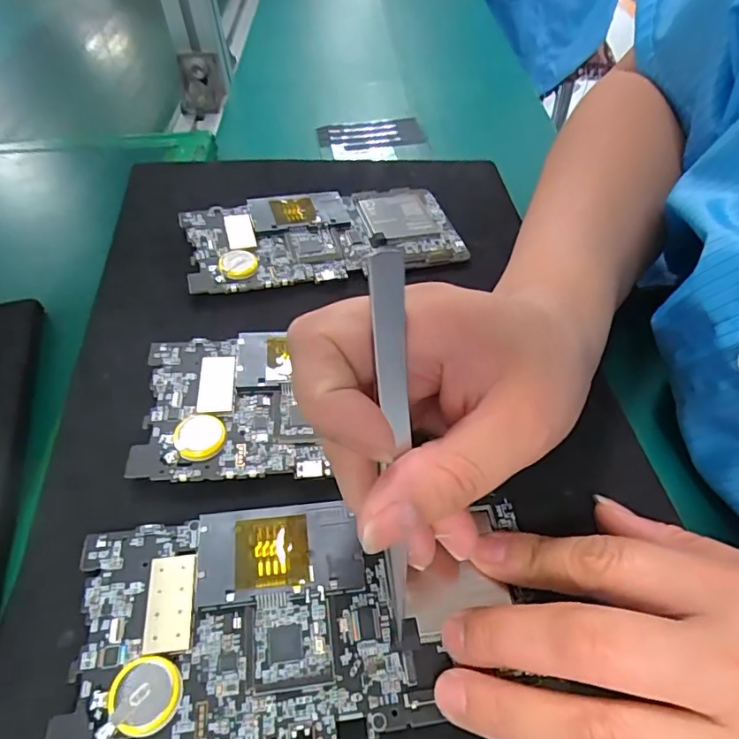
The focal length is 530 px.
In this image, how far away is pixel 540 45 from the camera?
101.7 centimetres

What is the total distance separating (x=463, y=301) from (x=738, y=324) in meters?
0.111

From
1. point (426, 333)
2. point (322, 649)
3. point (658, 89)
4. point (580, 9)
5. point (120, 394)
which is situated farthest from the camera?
point (580, 9)

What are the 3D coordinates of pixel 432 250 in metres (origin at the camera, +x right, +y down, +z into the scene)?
(0.037, -0.069, 0.305)

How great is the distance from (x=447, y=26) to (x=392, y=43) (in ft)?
0.436

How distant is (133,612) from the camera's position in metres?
0.174

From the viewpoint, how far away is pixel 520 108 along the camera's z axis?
3.551 ft

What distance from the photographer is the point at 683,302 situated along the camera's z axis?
216mm

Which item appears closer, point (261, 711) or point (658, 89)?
point (261, 711)

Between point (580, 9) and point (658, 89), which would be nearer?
point (658, 89)

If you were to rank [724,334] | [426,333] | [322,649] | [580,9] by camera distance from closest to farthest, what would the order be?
1. [426,333]
2. [322,649]
3. [724,334]
4. [580,9]

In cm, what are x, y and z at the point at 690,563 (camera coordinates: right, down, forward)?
(9.3, 5.6, 15.2)

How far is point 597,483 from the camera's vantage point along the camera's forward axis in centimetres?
22.0

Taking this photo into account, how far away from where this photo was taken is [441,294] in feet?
0.509

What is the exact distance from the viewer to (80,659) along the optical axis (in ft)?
0.537

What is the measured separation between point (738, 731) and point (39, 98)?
1.732 metres

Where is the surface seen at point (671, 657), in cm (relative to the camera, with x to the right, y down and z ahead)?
(7.4, 7.1, 12.9)

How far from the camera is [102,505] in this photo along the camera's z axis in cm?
20.2

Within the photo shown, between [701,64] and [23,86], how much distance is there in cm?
154.9

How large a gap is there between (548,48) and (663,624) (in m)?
1.154

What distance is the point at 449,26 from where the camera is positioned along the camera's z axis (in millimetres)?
946

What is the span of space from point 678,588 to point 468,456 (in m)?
0.071
